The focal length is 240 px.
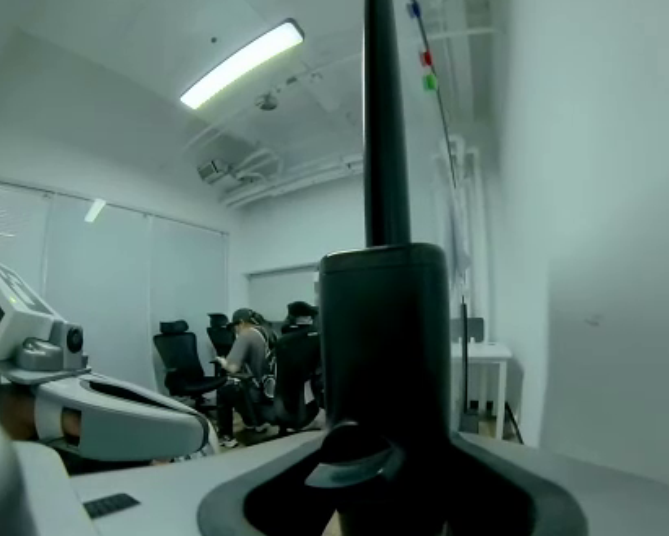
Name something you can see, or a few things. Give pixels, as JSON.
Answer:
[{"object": "black frame bar", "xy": [384, 382]}]

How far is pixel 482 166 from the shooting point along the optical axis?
253.2 centimetres

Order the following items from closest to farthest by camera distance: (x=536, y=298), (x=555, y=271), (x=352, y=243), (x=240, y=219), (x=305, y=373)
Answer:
(x=555, y=271)
(x=536, y=298)
(x=305, y=373)
(x=352, y=243)
(x=240, y=219)

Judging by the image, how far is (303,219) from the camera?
3.67 meters

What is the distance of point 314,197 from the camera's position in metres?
3.65

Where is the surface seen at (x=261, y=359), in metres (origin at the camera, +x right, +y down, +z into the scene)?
(-0.590, 0.692, 1.841)

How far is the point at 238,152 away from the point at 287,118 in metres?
1.16

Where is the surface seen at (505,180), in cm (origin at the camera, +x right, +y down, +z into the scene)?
(165.9, -95.3, 207.5)

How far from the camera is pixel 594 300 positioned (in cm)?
58.3

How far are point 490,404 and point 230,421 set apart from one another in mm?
2610

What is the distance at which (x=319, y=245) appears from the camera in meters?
3.44

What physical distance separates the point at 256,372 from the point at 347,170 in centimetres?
253.6

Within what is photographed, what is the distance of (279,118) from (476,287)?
3.38m

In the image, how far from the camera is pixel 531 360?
131.7 centimetres

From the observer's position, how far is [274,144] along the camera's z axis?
3.75 metres

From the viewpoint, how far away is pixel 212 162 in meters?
3.52

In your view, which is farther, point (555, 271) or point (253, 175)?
point (253, 175)

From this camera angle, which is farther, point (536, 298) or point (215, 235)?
point (215, 235)
